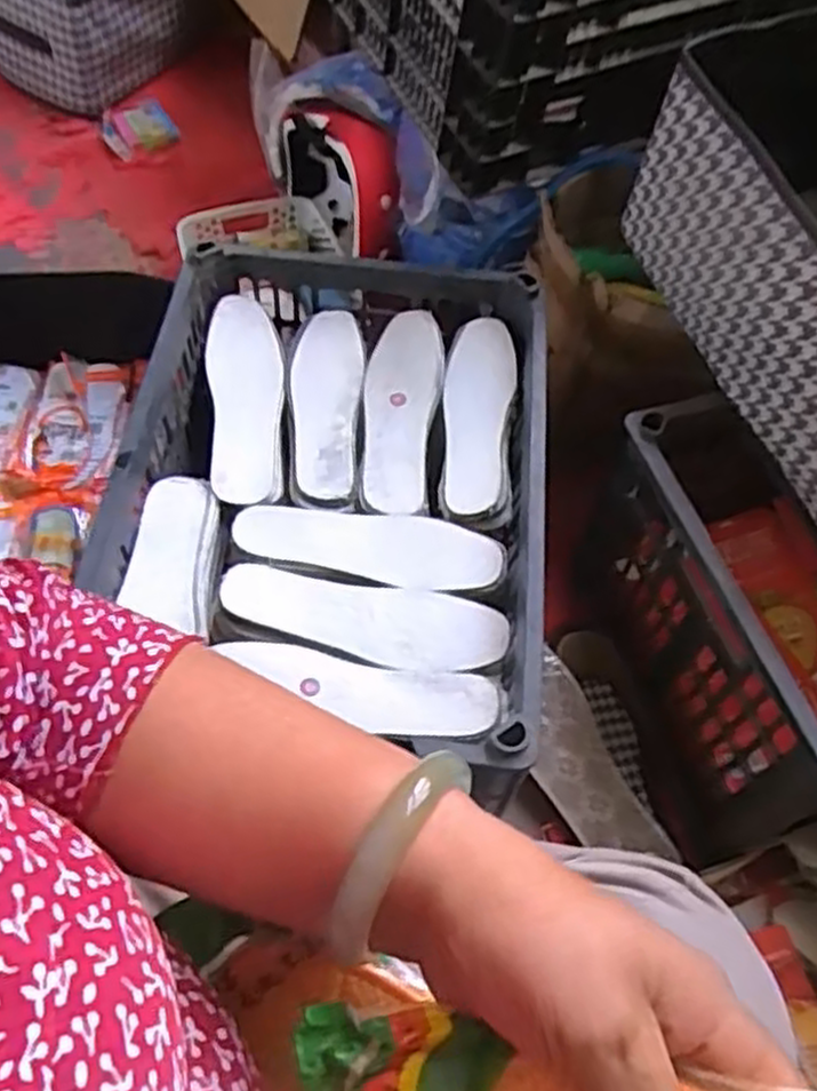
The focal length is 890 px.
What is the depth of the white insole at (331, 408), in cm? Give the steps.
Opposite edges: (332, 310), (315, 504)
Actual size ≈ 18.1 cm
Size in pixels = √((332 − 315)² + (504 − 310)²) = 195 px
Depth = focal length × actual size ÷ size in pixels = 890 × 18.1 ÷ 195 = 82.6 cm
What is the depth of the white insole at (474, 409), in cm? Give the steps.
Opposite edges: (481, 317), (476, 526)
Actual size ≈ 19.2 cm
Size in pixels = √((481 − 476)² + (526 − 317)²) = 209 px
Depth = focal length × actual size ÷ size in pixels = 890 × 19.2 ÷ 209 = 81.8 cm
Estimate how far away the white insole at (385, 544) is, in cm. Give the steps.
Opposite edges: (231, 537), (506, 559)
Actual size ≈ 23.0 cm
Size in pixels = √((506 − 231)² + (559 − 537)²) = 276 px
Depth = focal length × actual size ÷ size in pixels = 890 × 23.0 ÷ 276 = 74.2 cm
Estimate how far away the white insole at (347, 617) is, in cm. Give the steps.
Opposite edges: (218, 599), (509, 647)
Actual size ≈ 23.2 cm
Size in pixels = √((509 − 218)² + (647 − 599)²) = 295 px
Depth = focal length × actual size ÷ size in pixels = 890 × 23.2 ÷ 295 = 70.0 cm
